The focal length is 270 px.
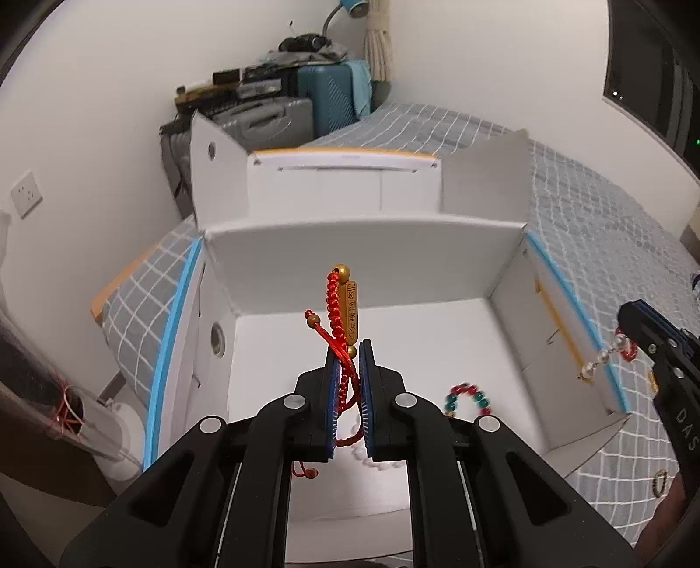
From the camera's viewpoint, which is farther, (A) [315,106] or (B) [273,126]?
(A) [315,106]

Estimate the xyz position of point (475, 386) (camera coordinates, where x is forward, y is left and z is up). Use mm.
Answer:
(241, -131, -102)

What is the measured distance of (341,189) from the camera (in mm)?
430

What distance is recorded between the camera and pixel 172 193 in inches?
26.96

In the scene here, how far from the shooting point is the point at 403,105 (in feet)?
3.157

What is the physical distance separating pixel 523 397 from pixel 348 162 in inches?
16.74

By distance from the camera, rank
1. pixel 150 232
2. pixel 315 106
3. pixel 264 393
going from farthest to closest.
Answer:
pixel 315 106 > pixel 150 232 > pixel 264 393

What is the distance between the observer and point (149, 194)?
62.2 cm

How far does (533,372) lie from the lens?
0.782 feet

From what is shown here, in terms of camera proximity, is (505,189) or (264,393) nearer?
(264,393)

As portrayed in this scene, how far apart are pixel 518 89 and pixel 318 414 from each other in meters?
1.282

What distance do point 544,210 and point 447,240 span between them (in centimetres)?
55.5

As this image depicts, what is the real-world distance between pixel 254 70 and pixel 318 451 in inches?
39.47

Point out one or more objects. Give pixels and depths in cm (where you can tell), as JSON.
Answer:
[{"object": "red cord", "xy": [333, 304]}, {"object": "white box", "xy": [350, 245], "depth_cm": 24.2}]

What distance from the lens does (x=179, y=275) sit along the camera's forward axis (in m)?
0.318

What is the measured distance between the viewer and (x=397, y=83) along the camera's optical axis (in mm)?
965

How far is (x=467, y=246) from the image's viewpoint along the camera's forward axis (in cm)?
25.9

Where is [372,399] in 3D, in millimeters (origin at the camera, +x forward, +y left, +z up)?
(77, -7, -34)
